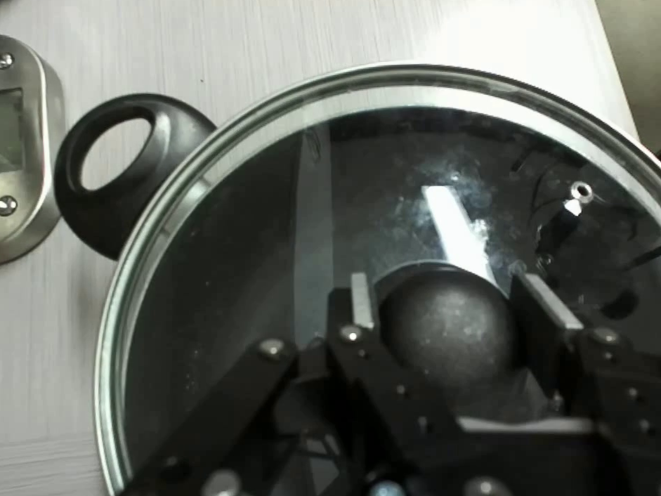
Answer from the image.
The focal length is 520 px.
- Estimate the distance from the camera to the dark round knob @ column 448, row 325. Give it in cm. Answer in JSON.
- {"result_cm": 15.6}
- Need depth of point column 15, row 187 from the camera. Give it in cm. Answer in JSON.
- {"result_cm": 35.3}
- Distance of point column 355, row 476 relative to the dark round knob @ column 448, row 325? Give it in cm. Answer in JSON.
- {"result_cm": 6.0}
